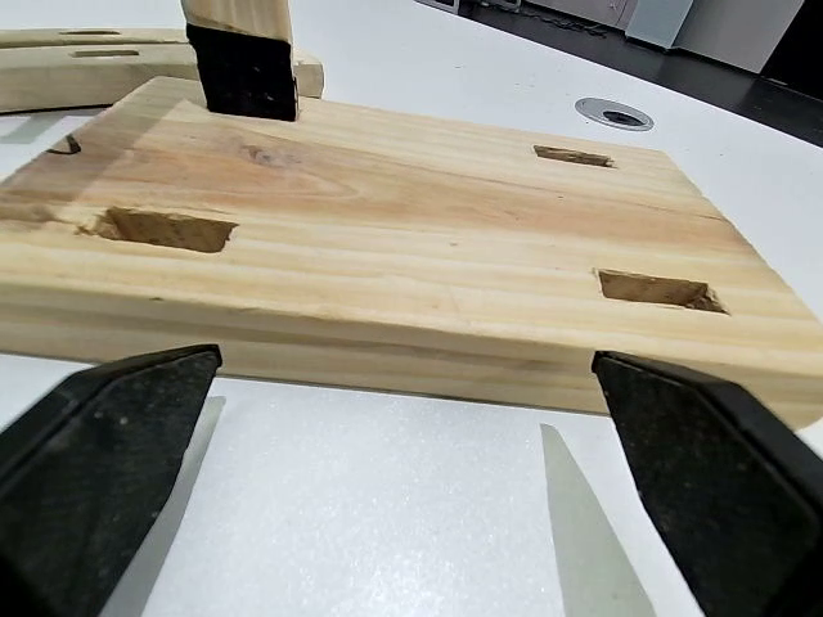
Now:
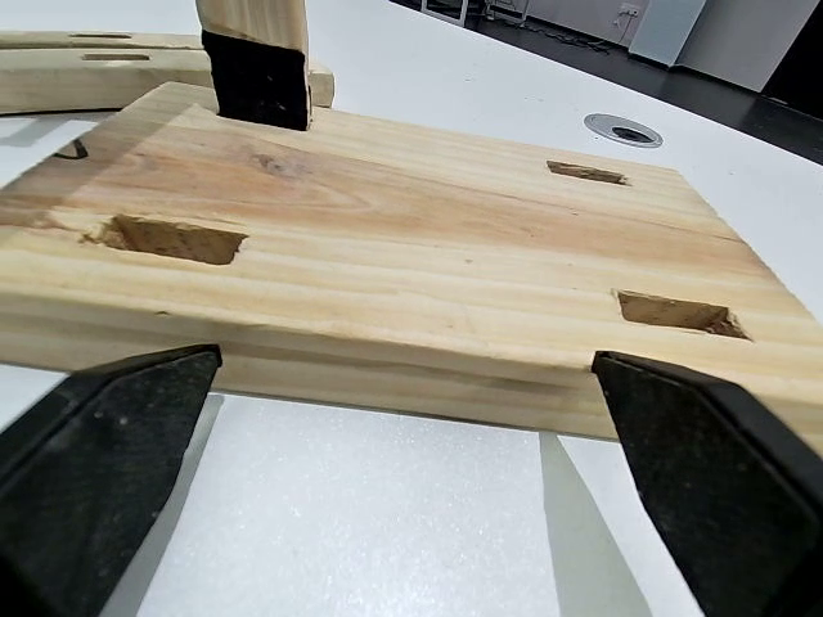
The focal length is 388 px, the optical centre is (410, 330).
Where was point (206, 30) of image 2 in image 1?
[190, 23]
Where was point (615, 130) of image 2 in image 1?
[606, 114]
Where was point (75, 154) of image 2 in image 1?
[68, 150]
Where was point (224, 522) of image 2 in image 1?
[228, 512]
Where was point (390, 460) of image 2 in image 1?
[389, 449]
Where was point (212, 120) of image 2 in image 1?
[202, 113]
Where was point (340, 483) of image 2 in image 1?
[340, 472]
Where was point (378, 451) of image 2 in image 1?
[377, 440]
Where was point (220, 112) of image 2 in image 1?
[208, 105]
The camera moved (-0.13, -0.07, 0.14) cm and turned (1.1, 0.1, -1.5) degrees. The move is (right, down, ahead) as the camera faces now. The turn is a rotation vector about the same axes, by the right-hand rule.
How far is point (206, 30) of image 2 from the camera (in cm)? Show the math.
Match in image 1: (190, 23)
Lens distortion: small
With the camera's turn undone = (190, 23) rotated by (-1.1, -0.1, 1.5) degrees = (200, 29)
Shift in x = 200 - 206 = -6 px, too small to triangulate
Depth ≈ 14.6 cm
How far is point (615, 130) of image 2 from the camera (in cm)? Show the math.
Match in image 1: (606, 114)
Lens distortion: small
With the camera's turn undone = (606, 114) rotated by (-1.1, -0.1, 1.5) degrees = (609, 129)
Shift in x = 609 - 615 = -6 px, too small to triangulate
Depth ≈ 30.5 cm
